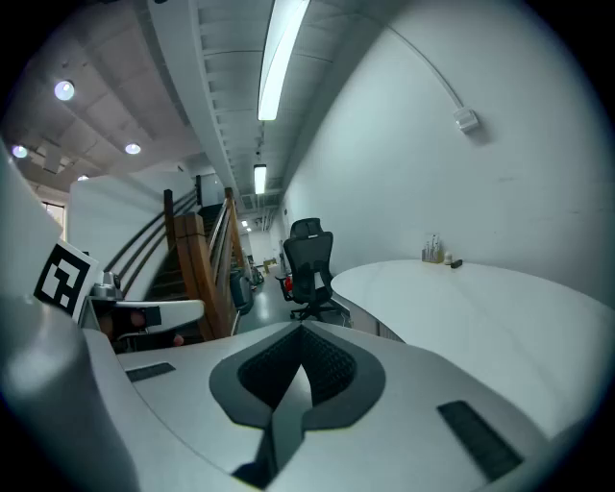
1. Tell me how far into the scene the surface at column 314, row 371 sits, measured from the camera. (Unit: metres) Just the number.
0.08
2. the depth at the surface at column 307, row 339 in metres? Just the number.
0.09
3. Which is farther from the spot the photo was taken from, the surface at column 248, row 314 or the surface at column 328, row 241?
surface at column 248, row 314
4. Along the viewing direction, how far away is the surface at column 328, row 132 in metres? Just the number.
1.24
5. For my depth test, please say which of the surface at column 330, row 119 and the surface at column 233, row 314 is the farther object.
surface at column 233, row 314
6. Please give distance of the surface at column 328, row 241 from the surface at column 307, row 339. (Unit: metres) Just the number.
1.35
